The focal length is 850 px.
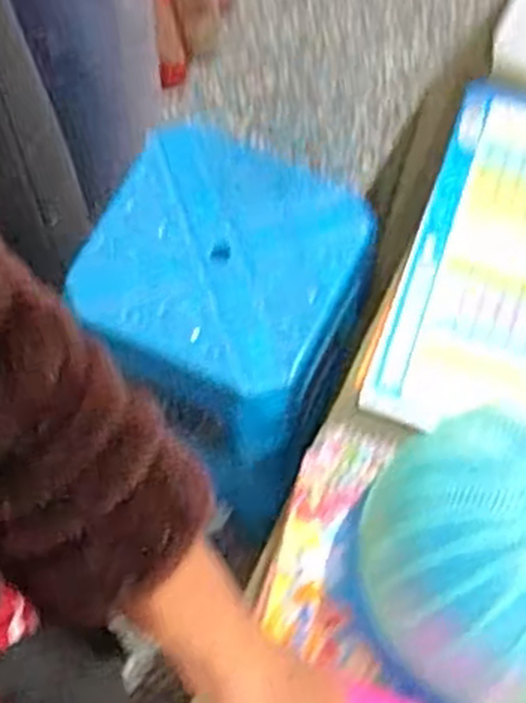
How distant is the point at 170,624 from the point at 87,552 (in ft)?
0.200

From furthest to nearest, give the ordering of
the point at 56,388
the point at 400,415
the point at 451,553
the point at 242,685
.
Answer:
the point at 400,415
the point at 451,553
the point at 242,685
the point at 56,388

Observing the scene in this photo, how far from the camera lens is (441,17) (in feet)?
5.749

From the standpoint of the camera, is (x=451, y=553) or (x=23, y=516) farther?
(x=451, y=553)

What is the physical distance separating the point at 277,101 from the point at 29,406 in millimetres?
1405

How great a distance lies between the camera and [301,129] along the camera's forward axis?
63.79 inches

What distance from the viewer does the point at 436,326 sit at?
835mm

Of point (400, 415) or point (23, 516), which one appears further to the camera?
point (400, 415)

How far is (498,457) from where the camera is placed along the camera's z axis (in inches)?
23.34

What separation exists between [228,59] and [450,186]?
0.871 meters

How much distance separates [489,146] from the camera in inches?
36.19

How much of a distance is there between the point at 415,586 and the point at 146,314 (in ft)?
1.535

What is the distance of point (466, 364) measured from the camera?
82.0cm

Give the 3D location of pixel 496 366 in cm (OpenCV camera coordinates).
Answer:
(21.9, 2.0, 82.0)

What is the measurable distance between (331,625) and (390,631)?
8.5 cm

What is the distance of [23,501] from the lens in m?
0.330

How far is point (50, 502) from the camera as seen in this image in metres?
0.333

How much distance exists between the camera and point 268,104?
164.8 centimetres

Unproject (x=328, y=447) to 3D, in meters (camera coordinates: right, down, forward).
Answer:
(0.058, 0.089, 0.758)

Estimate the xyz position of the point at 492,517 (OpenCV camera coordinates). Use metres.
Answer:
(0.154, 0.115, 0.568)

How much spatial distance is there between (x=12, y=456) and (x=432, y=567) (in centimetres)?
35.0

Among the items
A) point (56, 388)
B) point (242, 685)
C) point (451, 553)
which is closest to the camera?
point (56, 388)
